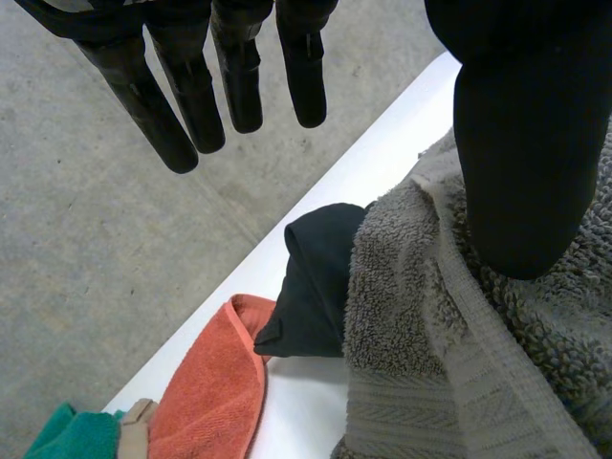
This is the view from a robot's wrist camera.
Prompt: Depth to pixel <86, 288>, please. Roughly is fine. Don't use digits.
Response: Fifty-nine centimetres.

Prompt: what depth is pixel <151, 176> at
Roughly is fine. Don't use digits.
Response: Sixty-three centimetres.

Prompt: Please report the distance between the lens and pixel <97, 407>. Roughly is fine. Don't use digits.
Response: Sixty centimetres.

Prompt: If I'm looking through this camera, how far away is pixel <377, 120>? Roughly is fine. Don't use digits.
Response: Eighty-five centimetres.

